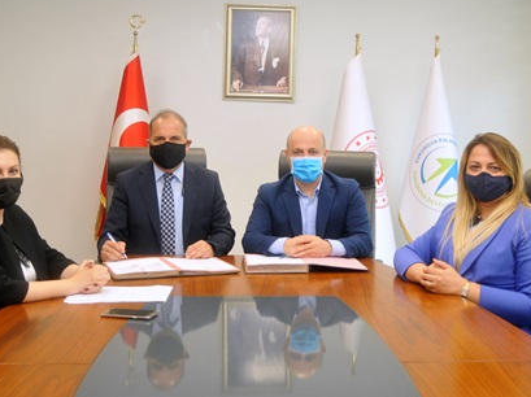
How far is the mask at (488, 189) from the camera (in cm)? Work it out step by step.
Edges: (464, 187), (513, 183)
Real size ≈ 14.5 cm
Apparent size = √((513 − 464)² + (187 − 183)²) = 49 px
Focal length ≈ 710 px
Distance = focal length × real size ÷ apparent size = 710 × 14.5 ÷ 49 = 210.1 cm
